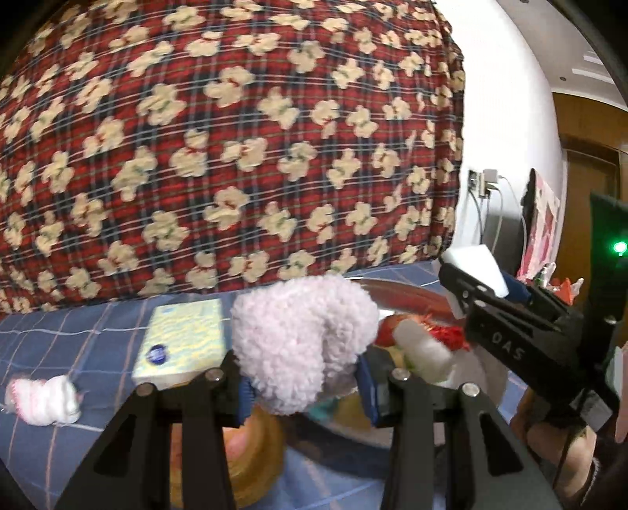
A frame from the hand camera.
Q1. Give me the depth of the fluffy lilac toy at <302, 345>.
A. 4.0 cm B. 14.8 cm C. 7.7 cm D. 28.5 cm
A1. C

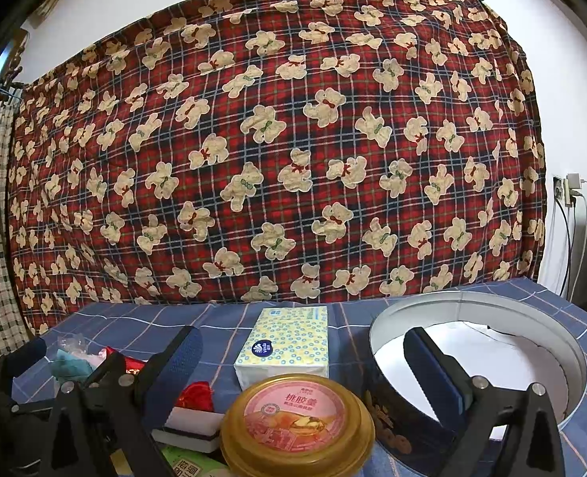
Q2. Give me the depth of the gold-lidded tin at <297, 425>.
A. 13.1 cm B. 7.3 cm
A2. A

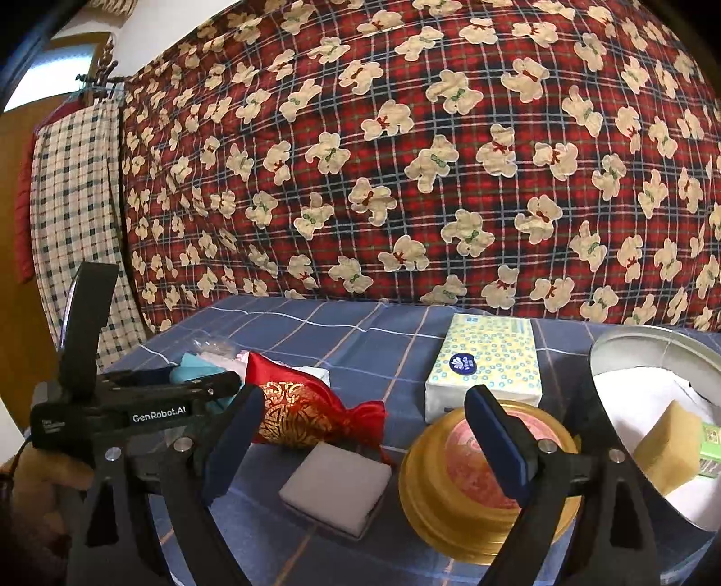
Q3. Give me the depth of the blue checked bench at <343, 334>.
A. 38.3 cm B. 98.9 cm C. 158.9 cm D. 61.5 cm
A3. A

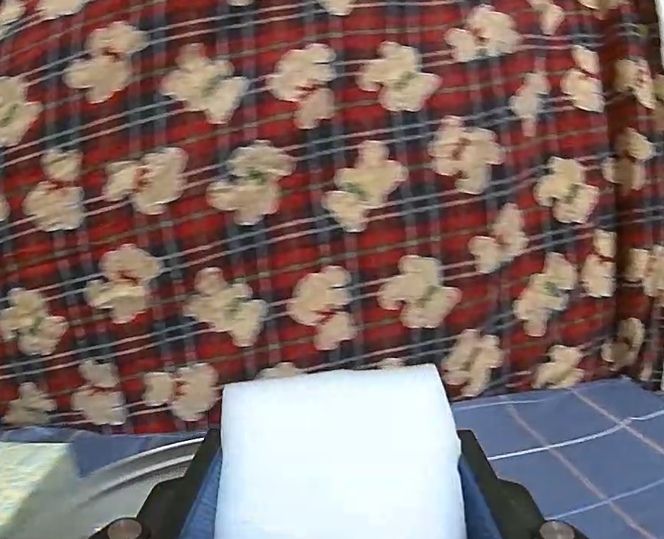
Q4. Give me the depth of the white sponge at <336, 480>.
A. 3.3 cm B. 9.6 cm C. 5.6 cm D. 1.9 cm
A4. B

